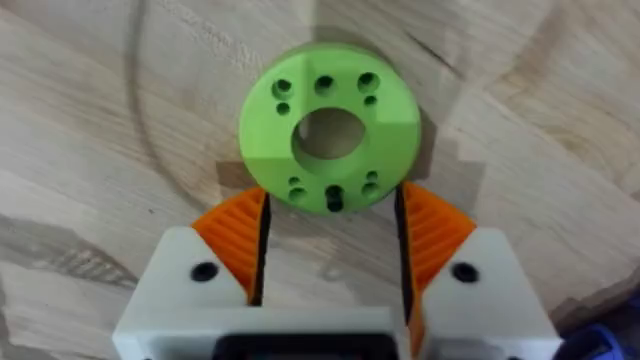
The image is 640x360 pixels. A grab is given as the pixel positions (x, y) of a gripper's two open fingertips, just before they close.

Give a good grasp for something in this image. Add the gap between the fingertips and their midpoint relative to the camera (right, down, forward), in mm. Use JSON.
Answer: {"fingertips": [[225, 130], [322, 128]], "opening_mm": 50, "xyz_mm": [-26, -23, 189]}

